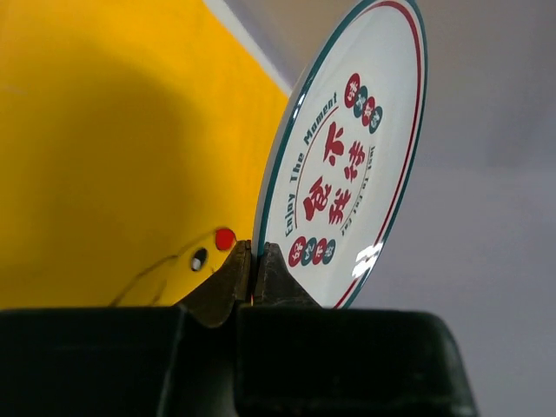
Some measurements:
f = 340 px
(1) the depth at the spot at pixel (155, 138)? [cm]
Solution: Roughly 28.5cm.
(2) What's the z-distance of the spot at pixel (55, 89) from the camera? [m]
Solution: I'd say 0.209m.
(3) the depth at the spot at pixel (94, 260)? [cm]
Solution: 24.0cm from the camera.
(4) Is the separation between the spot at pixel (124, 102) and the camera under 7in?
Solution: No
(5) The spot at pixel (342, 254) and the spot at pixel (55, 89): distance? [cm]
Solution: Looks like 21.7cm.
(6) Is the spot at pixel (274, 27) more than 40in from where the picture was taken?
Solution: No
